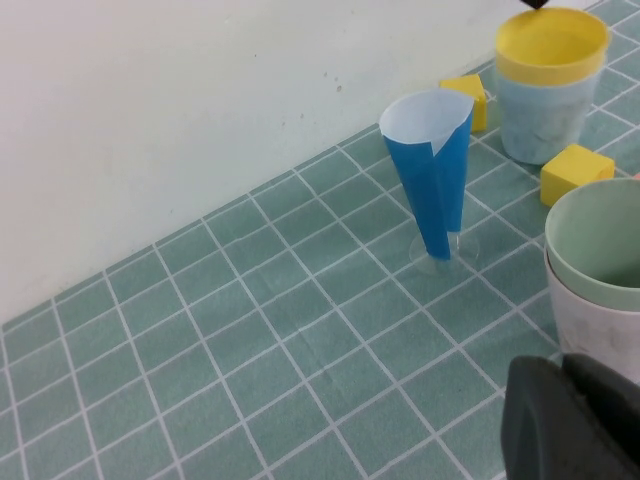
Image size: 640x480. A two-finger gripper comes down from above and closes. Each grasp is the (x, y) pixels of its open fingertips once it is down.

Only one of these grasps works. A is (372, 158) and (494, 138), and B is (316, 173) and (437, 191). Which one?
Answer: A

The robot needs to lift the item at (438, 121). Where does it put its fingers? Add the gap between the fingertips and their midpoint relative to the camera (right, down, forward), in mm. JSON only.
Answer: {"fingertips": [[370, 161], [496, 138]], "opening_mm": 80, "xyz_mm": [70, -62, 394]}

